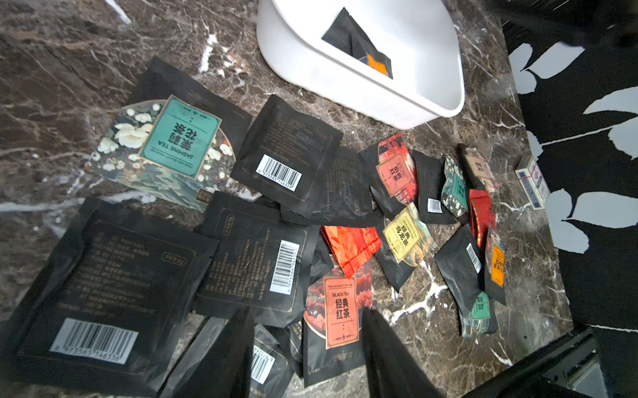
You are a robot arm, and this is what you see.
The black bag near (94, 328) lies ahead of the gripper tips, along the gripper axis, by 1.8 centimetres.
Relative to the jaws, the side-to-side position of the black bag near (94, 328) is 12.3 centimetres left.
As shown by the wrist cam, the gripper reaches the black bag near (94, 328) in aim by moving down.
